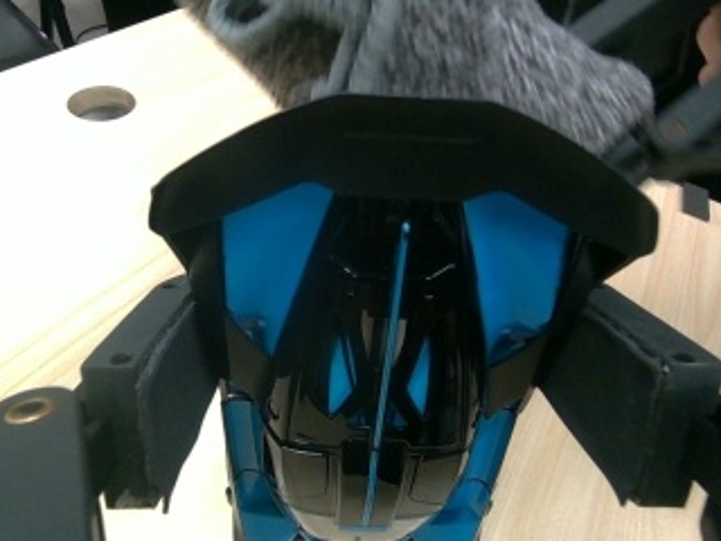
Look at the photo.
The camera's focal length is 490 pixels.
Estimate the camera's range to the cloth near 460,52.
Its depth is about 11 cm.
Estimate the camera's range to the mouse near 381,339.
Its depth is about 8 cm.
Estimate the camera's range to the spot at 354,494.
Its depth is about 9 cm.
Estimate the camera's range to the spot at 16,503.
Its depth is about 5 cm.
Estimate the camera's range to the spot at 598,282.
Its depth is about 8 cm.
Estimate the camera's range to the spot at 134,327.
Its depth is about 7 cm.
